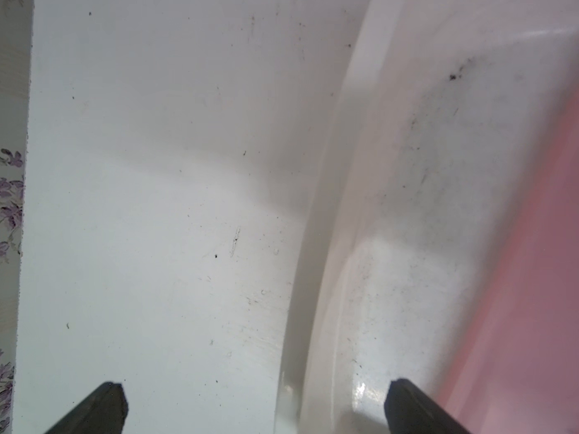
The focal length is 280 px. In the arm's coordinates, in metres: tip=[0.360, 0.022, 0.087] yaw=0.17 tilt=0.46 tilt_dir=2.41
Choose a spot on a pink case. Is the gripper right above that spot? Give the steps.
Pink case: at (573, 249)
Spot straight below the gripper: (296, 308)
Error right in the picture: about 0.128 m
Error up in the picture: about 0.041 m
Picture right, in the arm's axes = (cos(yaw), sin(yaw)) = (cos(0.17), sin(0.17)) = (0.986, 0.169)
Picture up, in the arm's axes = (-sin(yaw), cos(yaw)) = (-0.169, 0.986)
Move = error right * picture right + error up * picture up = 0.128 * (0.986, 0.169) + 0.041 * (-0.169, 0.986) = (0.119, 0.062) m
New position = tip + move = (0.360, 0.022) + (0.119, 0.062) = (0.479, 0.084) m
Distance to move = sqrt(0.119^2 + 0.062^2) = 0.134 m
Lined up (within 0.02 m)? 0.134 >= 0.02, so no
